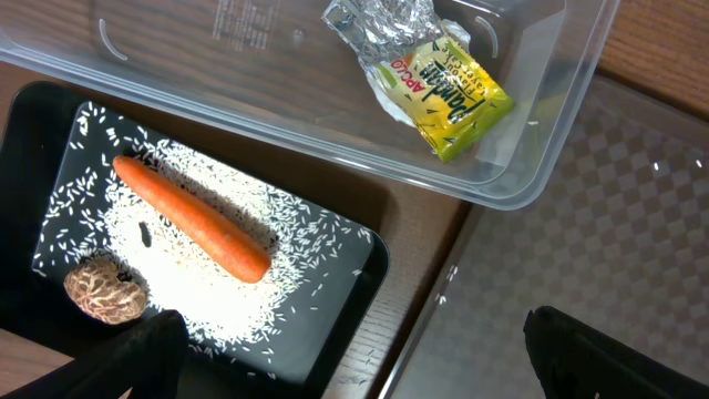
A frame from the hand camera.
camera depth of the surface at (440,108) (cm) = 23.6
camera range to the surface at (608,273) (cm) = 28.5
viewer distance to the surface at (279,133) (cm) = 18.2
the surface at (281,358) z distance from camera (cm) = 30.8
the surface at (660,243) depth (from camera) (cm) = 27.9
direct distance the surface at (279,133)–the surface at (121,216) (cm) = 18.5
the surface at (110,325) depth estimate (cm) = 29.6
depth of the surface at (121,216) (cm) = 28.3
